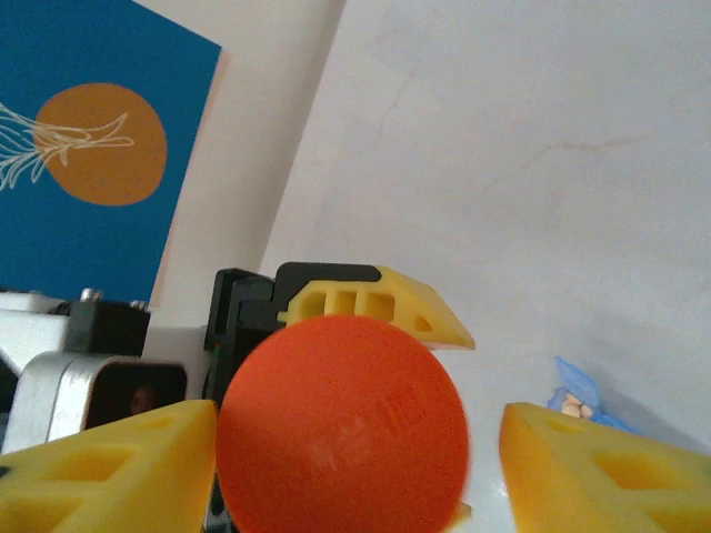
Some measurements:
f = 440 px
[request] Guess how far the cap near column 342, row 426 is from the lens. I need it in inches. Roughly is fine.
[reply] The cap near column 342, row 426 sits about 3 inches away.
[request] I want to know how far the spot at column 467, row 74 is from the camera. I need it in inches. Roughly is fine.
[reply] The camera is 17 inches from the spot at column 467, row 74.
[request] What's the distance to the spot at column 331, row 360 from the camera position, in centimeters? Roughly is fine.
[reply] Estimated at 8 centimeters.
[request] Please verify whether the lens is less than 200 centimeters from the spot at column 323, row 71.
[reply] Yes.
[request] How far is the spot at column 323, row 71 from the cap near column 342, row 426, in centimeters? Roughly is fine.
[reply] It comes to 66 centimeters.
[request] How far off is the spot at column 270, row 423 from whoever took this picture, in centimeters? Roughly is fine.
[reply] Roughly 8 centimeters from the viewpoint.
